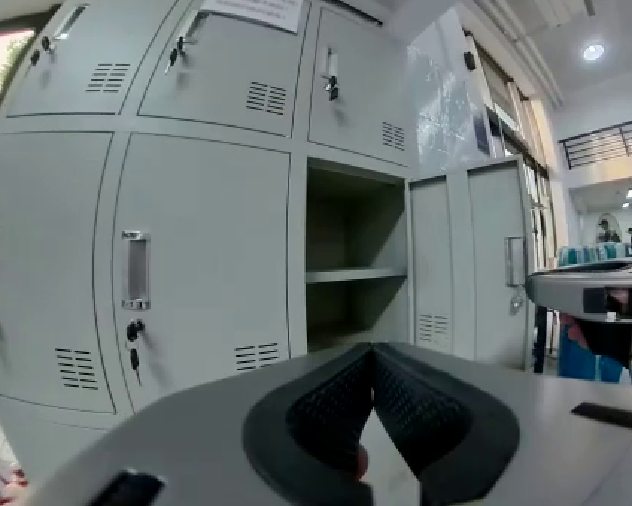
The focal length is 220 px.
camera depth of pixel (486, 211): 34.0 cm.
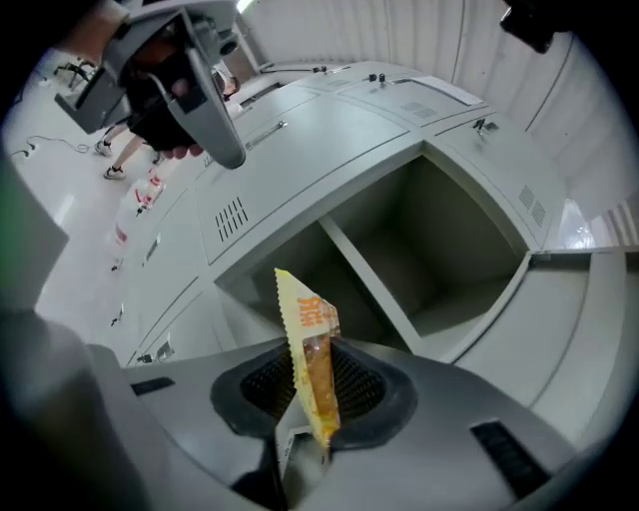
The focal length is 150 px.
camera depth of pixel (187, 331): 19.3 cm.
